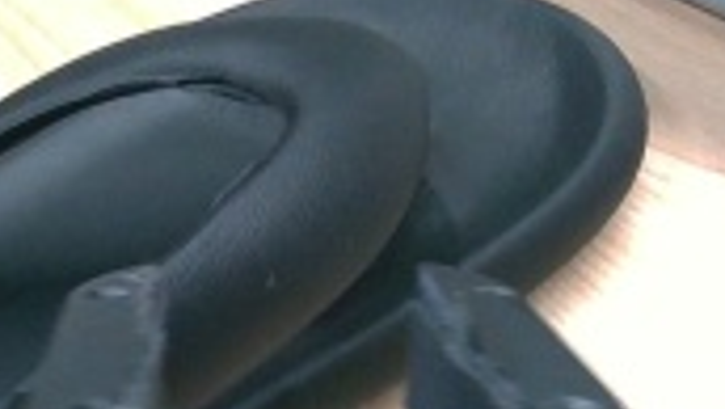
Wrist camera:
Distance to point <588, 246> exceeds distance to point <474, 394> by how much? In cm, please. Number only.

11.2

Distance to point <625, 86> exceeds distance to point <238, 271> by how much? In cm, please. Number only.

7.2

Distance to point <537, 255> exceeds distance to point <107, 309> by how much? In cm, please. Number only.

9.0

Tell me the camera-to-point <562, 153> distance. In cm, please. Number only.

19.2

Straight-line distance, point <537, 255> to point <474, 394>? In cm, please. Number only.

9.8

